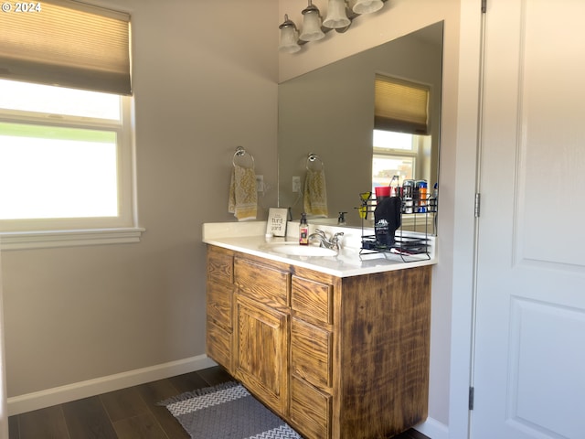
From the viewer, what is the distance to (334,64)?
2.40 metres

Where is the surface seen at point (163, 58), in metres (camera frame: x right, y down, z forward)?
(-0.77, -0.96, 2.40)

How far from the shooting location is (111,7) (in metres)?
2.22

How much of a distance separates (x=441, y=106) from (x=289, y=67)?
1.28m

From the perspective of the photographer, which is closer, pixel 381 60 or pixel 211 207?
pixel 381 60

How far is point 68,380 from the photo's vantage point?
7.27ft

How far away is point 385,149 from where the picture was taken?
2.09m

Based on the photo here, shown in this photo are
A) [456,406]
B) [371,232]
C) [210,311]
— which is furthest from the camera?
[210,311]

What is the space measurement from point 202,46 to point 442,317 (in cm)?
209

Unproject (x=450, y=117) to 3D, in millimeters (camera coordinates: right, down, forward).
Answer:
(691, -447, 1778)

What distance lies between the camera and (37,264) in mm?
2111

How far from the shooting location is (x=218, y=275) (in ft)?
7.98

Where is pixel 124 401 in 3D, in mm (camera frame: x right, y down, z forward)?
(-915, 995, 2213)

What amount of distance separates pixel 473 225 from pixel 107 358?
2065 mm

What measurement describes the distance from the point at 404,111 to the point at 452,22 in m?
0.42

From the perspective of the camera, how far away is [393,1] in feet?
6.52

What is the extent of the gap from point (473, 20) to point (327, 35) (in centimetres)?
97

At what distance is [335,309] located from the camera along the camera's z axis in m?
1.57

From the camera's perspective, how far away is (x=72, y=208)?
225cm

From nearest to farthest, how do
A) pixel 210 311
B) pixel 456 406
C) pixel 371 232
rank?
pixel 456 406, pixel 371 232, pixel 210 311

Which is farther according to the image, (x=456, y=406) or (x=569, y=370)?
(x=456, y=406)

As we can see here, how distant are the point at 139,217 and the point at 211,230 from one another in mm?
455

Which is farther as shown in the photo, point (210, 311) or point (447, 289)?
point (210, 311)
